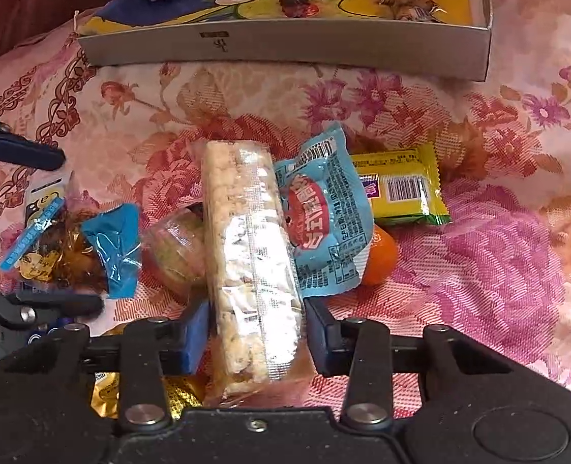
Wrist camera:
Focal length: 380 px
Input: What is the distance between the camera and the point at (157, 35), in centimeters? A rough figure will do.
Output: It's about 26 cm away.
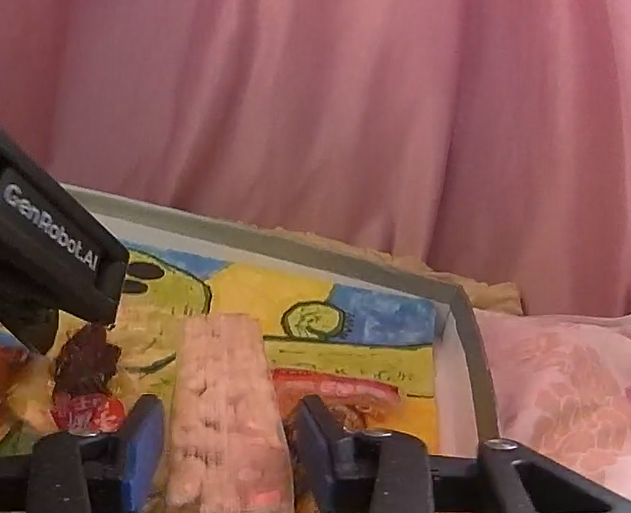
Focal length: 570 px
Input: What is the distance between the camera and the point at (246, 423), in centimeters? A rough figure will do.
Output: It's about 17 cm away.
